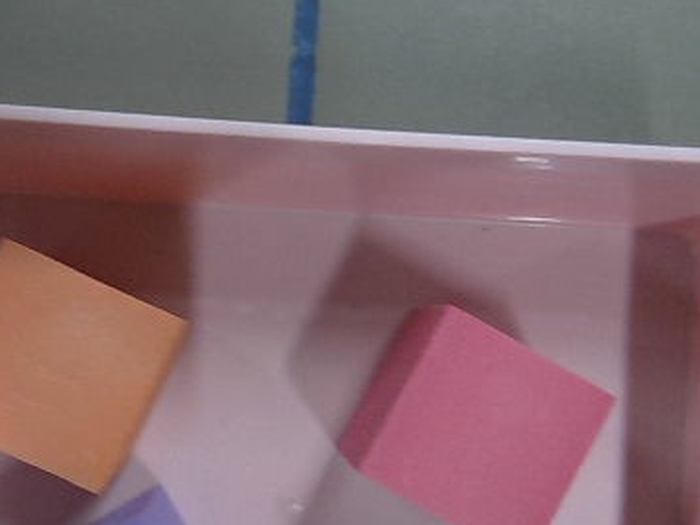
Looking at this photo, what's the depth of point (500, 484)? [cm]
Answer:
It's about 29.3 centimeters away.
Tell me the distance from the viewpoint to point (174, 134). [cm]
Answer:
The camera is 25.4 centimeters from point (174, 134).
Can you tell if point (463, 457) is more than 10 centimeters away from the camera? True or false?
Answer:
true
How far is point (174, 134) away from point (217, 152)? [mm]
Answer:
I'd say 21 millimeters.
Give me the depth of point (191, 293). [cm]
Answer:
Depth: 34.5 centimeters.
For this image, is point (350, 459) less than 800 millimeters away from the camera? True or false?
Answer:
true
